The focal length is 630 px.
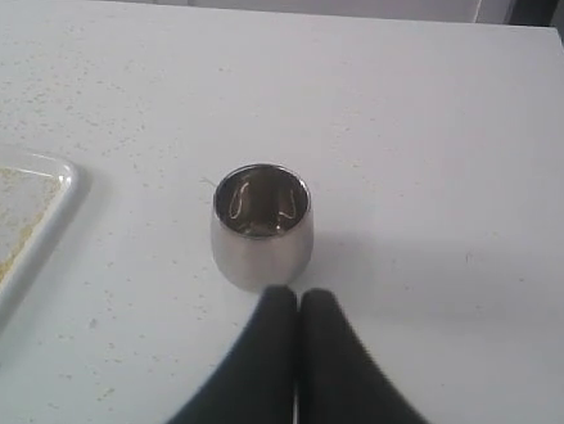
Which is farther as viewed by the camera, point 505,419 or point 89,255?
point 89,255

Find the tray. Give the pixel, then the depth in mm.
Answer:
(40, 237), 507 mm

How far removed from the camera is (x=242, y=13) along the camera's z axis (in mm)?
715

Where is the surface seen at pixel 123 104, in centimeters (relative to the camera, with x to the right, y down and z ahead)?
(-15.3, -10.4, 61.3)

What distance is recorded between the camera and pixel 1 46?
674 mm

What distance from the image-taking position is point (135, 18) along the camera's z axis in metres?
0.71

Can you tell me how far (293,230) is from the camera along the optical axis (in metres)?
0.41

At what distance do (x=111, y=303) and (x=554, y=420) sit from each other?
1.021 feet

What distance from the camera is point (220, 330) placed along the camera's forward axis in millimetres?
455

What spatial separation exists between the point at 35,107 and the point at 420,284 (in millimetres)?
397

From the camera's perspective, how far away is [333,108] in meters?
0.61

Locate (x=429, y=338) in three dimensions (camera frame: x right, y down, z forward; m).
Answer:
(0.104, 0.089, 0.449)

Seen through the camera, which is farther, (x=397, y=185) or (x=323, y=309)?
(x=397, y=185)

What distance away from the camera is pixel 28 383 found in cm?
43.4

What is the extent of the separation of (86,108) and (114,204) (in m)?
0.13

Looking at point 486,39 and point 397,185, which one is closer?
point 397,185

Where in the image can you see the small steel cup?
(261, 229)

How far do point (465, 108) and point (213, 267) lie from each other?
294 mm

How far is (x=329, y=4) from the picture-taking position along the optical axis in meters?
1.11
